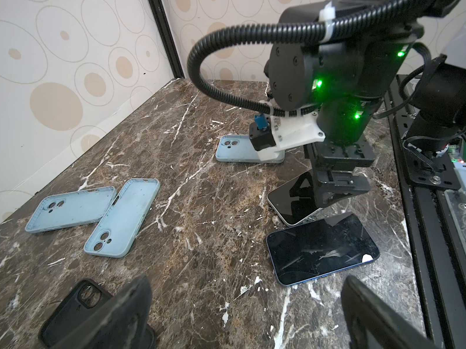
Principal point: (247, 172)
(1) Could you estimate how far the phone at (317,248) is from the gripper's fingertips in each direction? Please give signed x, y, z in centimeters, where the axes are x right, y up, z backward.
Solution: (10.1, -4.8, -18.2)
